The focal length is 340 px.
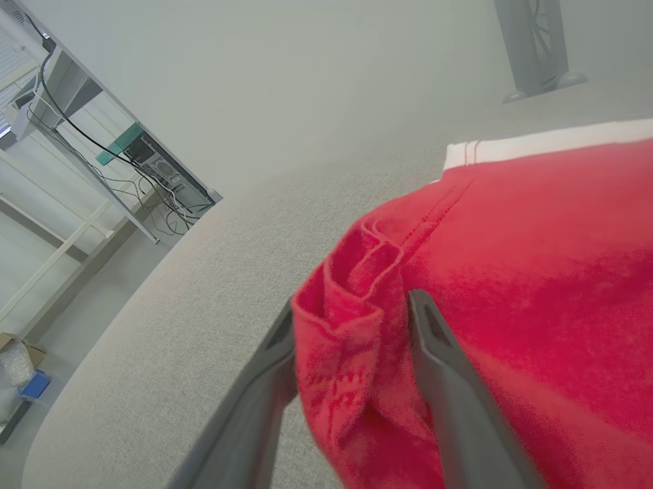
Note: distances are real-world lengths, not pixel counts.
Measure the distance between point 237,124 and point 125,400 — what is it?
685 mm

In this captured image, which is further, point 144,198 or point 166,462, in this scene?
point 144,198

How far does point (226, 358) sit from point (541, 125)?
28.2 centimetres

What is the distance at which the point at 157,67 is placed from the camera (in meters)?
0.800

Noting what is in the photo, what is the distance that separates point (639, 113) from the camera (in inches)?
7.14

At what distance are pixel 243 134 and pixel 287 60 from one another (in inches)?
9.44

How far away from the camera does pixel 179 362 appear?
28.6cm

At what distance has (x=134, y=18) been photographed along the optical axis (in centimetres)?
73.2

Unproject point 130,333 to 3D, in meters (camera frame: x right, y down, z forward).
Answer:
(-0.238, 0.109, 0.416)

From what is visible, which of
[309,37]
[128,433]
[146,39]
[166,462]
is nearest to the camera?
[166,462]

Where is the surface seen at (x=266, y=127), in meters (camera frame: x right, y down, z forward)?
(-0.136, -0.269, 0.806)

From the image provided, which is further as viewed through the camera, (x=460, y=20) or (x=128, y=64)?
(x=128, y=64)

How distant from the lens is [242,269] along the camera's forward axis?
338 millimetres

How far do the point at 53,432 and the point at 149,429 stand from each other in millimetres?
230

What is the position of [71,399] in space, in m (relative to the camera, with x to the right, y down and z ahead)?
(-0.308, 0.186, 0.404)

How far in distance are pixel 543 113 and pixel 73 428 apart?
1.718 ft

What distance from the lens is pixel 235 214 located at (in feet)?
1.647

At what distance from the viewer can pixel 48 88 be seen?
44.59 inches

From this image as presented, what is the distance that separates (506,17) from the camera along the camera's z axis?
1.496 feet

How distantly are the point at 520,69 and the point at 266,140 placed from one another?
553mm

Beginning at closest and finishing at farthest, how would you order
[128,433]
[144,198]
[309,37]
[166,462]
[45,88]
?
[166,462] → [128,433] → [309,37] → [45,88] → [144,198]

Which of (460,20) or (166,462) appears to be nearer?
(166,462)

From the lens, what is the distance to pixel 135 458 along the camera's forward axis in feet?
0.779
